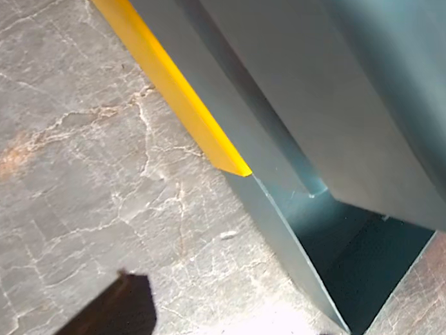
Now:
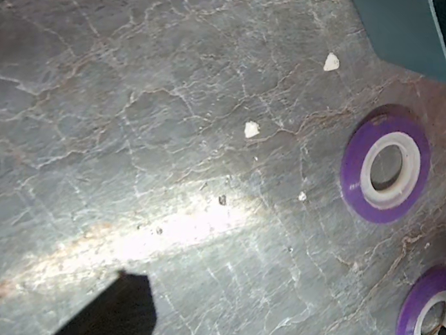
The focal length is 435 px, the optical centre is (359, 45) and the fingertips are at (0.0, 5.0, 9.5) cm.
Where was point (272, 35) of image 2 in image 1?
[219, 305]
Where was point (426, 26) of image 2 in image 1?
[322, 295]
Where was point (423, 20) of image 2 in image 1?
[320, 291]
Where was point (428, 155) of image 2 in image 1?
out of view
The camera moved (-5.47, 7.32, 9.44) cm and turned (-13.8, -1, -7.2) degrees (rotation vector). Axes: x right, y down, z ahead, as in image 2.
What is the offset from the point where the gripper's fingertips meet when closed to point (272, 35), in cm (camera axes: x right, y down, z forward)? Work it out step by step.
Same point in image 1: (219, 305)
Lens distortion: small, but non-square pixels can throw off triangulation
Estimated depth ≈ 19.9 cm
Right of the camera = (x − centre x) × depth / focal length = (272 − 359) × 19.9 / 435 = -4.0 cm
Down from the camera = (y − centre y) × depth / focal length = (35 − 45) × 19.9 / 435 = -0.5 cm
From the fingertips = (right, down, depth) − fingertips = (-4.0, -0.5, 19.9) − (0.0, 5.0, 9.5) = (-4.0, -5.5, 10.4) cm
Between the fingers? no
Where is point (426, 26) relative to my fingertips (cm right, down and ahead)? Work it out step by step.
Same point in image 1: (322, 295)
Lens distortion: small, but non-square pixels can throw off triangulation
Estimated depth ≈ 17.4 cm
Right of the camera = (x − centre x) × depth / focal length = (426 − 359) × 17.4 / 435 = 2.7 cm
Down from the camera = (y − centre y) × depth / focal length = (26 − 45) × 17.4 / 435 = -0.8 cm
From the fingertips = (right, down, depth) − fingertips = (2.7, -0.8, 17.4) − (0.0, 5.0, 9.5) = (2.7, -5.8, 7.9) cm
Between the fingers? no
